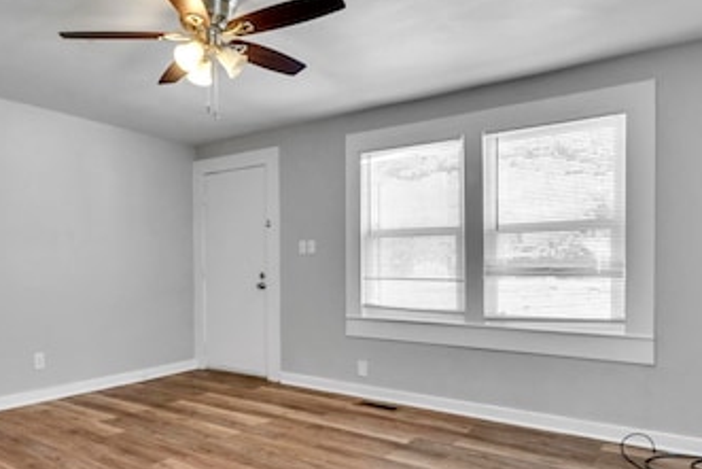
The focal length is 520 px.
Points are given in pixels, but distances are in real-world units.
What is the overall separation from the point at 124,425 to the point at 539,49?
11.6 ft

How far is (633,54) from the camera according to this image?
3.58 m

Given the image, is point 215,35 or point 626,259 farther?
point 626,259

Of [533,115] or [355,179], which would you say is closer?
[533,115]

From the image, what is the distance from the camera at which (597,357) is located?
140 inches

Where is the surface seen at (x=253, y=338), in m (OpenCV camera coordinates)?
(-1.00, 1.03, 5.01)

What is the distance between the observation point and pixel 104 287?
4416mm

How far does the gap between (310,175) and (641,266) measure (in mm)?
2553

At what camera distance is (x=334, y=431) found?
11.3 ft

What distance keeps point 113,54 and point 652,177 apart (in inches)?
129

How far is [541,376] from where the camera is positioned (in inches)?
146

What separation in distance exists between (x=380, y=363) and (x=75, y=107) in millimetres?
3241

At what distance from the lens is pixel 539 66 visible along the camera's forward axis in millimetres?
3669

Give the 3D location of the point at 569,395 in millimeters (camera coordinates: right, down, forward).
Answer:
(1358, 1062, 3639)

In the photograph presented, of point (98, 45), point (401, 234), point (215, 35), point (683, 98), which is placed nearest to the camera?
point (215, 35)

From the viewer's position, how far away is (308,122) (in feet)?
15.6

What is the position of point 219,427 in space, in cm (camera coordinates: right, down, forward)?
(-91, 132, 338)

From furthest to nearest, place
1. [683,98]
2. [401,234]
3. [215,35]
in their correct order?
[401,234] > [683,98] > [215,35]

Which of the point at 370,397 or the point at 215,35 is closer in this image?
the point at 215,35

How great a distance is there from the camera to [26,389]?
3.74m

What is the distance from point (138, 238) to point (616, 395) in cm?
398

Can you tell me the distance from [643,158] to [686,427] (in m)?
1.58

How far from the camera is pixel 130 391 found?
4240mm
